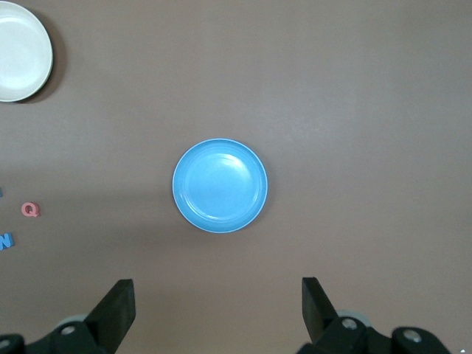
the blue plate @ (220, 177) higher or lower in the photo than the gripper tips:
Higher.
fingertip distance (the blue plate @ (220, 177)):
45 cm.
